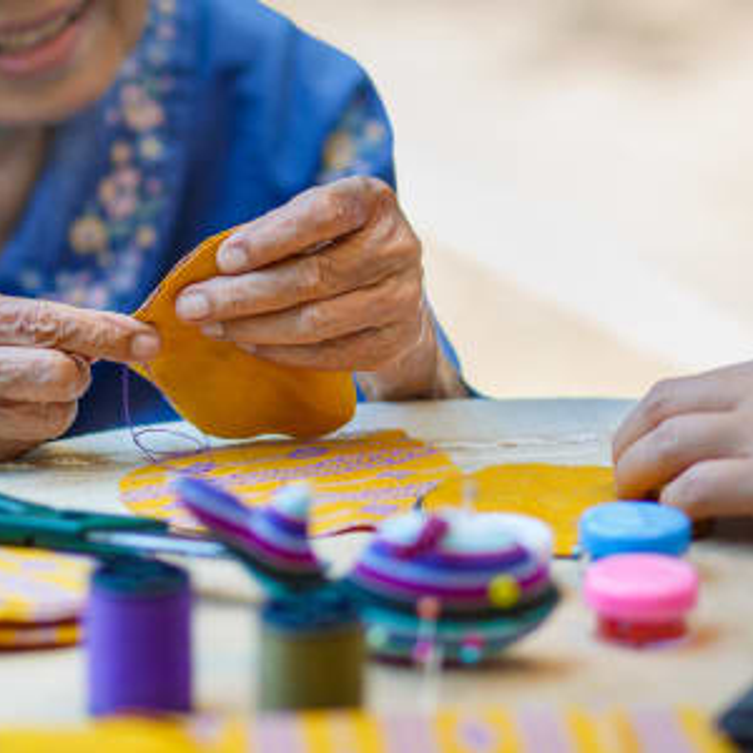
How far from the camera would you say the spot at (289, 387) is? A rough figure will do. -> 1087 millimeters
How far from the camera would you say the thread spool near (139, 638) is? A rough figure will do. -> 718 millimeters
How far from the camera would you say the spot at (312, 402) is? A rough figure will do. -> 1094 millimeters
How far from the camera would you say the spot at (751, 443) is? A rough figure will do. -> 883 millimeters
